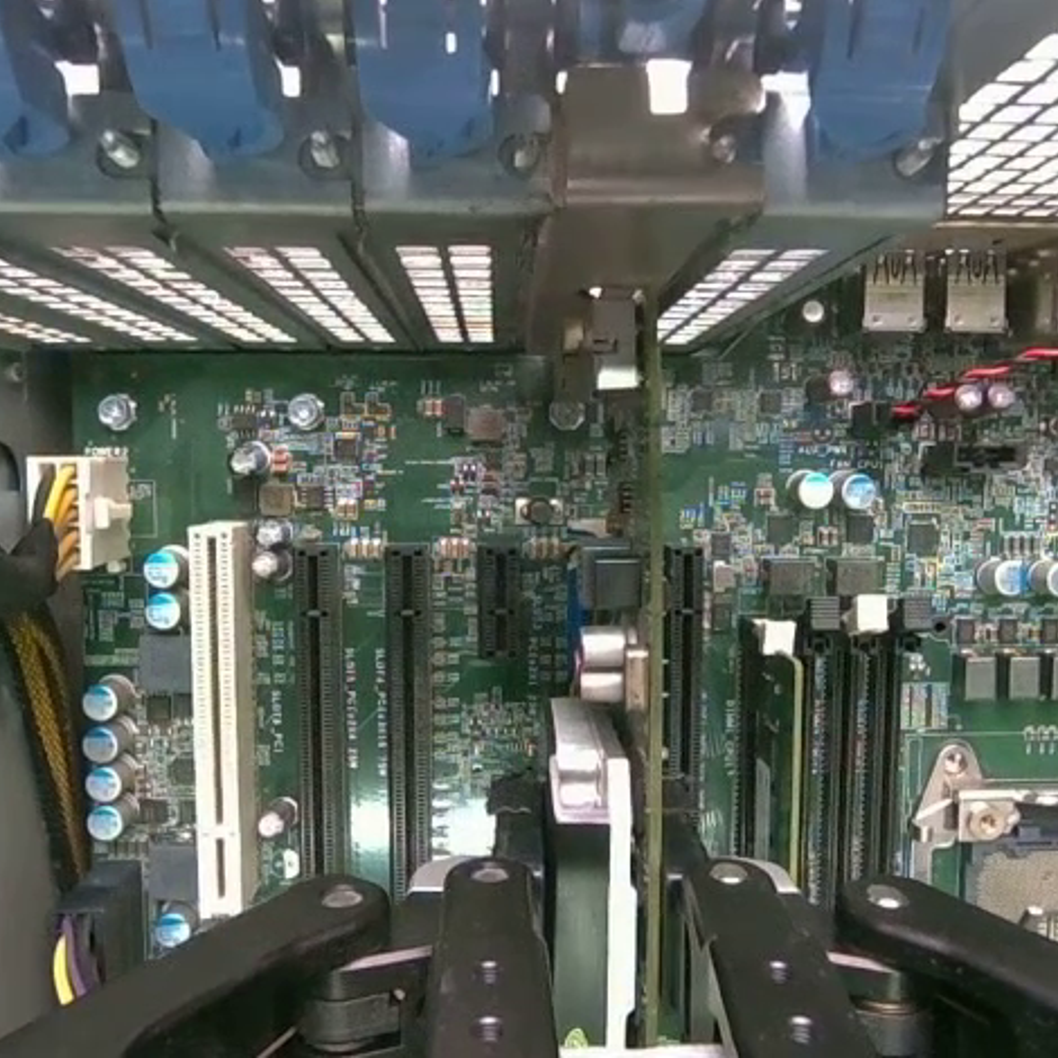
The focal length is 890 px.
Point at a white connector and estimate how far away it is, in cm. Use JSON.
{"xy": [102, 478], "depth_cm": 18.4}
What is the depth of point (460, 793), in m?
0.205
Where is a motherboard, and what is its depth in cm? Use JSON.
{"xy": [957, 642], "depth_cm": 20.9}
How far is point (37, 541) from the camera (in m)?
0.157
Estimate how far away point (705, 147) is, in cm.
9.2
